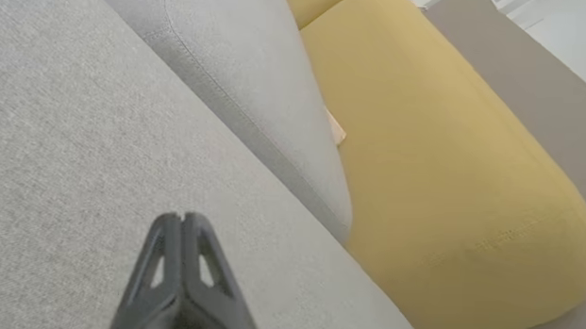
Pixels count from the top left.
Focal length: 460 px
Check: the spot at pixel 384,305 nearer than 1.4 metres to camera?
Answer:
yep
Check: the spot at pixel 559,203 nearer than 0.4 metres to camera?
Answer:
nope
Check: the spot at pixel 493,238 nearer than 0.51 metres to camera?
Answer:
nope
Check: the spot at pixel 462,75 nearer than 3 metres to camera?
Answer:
yep
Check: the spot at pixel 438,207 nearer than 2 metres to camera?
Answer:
yep
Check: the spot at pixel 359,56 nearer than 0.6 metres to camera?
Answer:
nope
